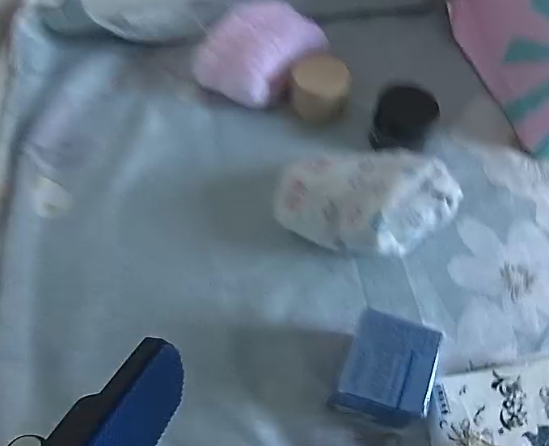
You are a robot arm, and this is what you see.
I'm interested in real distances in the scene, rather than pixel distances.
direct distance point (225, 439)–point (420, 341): 10.0 cm
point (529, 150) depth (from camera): 29.5 cm
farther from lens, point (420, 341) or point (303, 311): point (303, 311)
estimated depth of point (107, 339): 24.0 cm
